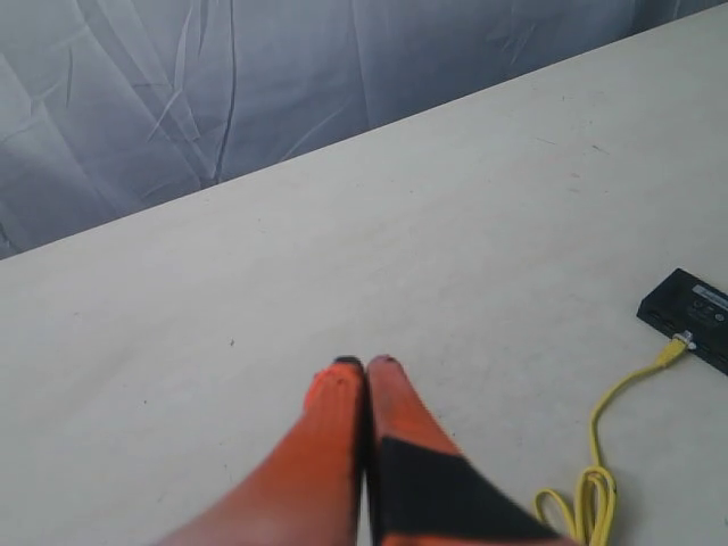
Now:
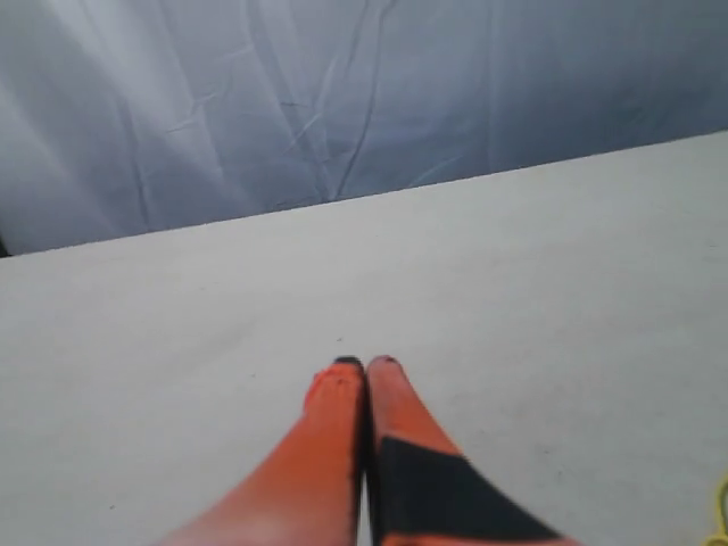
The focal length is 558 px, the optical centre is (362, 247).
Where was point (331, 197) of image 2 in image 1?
[210, 176]
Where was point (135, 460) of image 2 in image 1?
[34, 517]
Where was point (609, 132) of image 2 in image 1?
[481, 66]
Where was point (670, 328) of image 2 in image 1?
[547, 269]
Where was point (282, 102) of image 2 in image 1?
[134, 85]
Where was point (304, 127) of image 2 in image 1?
[165, 108]
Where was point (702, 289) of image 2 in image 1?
[573, 225]
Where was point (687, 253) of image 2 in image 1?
[558, 189]
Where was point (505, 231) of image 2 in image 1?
[389, 193]
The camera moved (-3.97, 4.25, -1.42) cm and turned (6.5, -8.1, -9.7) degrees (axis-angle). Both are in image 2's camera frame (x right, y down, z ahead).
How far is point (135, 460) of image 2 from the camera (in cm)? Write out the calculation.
In image 1: (34, 517)
Lens distortion: small
Without the rotation = (34, 517) rotated by (-6.5, 8.1, 9.7) degrees = (74, 522)
Shift in y = 522 - 460 = 62 px
Pixels from centre = 522 - 247 = 275 px
Depth = (focal length · move down - pixels from centre · move ahead) / shift = (558 · 4.25 - 275 · (-1.42)) / 62 = (2371.5 - (-390.5)) / 62 = 2762 / 62 = 44.5 cm
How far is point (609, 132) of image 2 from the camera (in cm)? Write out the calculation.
In image 1: (481, 66)
Lens distortion: small
Without the rotation = (481, 66) rotated by (-6.5, 8.1, 9.7) degrees = (586, 157)
Shift in y = 157 - 132 = 25 px
Pixels from centre = 157 - 247 = -90 px
Depth = (focal length · move down - pixels from centre · move ahead) / shift = (558 · 4.25 - (-90) · (-1.42)) / 25 = (2371.5 - 127.8) / 25 = 2243.7 / 25 = 89.7 cm
